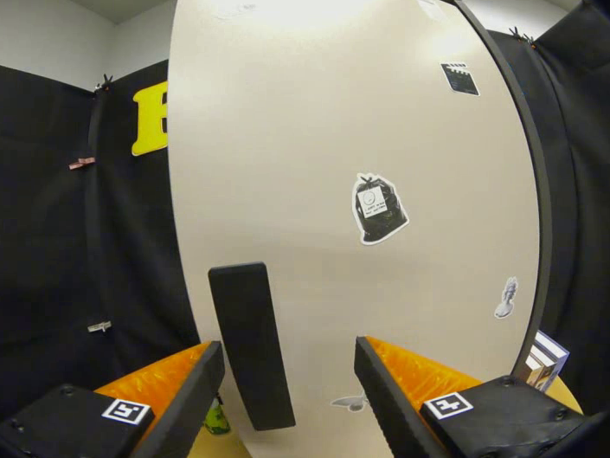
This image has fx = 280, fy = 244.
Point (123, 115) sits 82.8 cm from the camera.
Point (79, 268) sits 73.0 cm from the camera.
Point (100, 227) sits 80.5 cm from the camera.
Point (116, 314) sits 80.8 cm from the camera.
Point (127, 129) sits 82.6 cm from the camera.
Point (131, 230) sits 82.4 cm from the camera.
